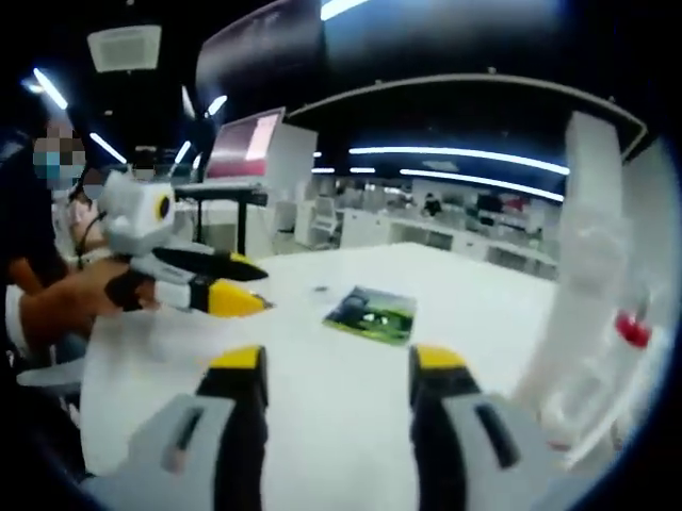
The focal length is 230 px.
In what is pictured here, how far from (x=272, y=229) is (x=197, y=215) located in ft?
2.649

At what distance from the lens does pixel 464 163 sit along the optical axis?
4.228 meters

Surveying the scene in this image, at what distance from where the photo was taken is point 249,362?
0.271 ft

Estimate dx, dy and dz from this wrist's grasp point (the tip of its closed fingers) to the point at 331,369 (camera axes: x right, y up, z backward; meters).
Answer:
(-0.018, -0.063, -0.072)

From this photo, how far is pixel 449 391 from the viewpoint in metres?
0.061

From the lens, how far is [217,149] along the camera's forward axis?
675 millimetres

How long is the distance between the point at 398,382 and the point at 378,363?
3.4 centimetres

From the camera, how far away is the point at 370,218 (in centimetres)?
279.7

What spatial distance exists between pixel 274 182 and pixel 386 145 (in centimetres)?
266.0

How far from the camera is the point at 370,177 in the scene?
515.7cm

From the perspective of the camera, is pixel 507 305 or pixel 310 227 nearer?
pixel 507 305

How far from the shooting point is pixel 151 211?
0.480ft

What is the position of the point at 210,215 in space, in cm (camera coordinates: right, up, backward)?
(-101.1, 28.4, -154.2)

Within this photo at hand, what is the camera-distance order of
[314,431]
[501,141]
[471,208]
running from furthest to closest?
1. [471,208]
2. [501,141]
3. [314,431]

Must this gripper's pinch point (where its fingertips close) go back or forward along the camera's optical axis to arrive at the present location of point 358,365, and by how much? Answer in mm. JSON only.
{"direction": "forward", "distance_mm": 81}

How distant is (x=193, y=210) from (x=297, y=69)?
8.383 ft

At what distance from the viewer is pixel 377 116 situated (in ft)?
12.206

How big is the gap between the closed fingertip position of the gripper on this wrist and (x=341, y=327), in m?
0.157

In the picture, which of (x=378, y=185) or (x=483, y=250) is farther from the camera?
(x=378, y=185)

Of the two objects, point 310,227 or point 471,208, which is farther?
point 471,208

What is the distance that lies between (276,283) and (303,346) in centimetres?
18.5

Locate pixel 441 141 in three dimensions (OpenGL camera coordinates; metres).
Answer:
(2.142, 2.297, -3.872)

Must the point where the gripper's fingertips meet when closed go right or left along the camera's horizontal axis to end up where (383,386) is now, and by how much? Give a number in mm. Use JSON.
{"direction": "right", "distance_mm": 31}

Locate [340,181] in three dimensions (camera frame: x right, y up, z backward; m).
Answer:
(0.047, 1.710, -5.269)

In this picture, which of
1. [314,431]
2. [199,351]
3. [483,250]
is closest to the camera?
[314,431]

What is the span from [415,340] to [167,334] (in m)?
0.307

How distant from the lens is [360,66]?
214.1 cm
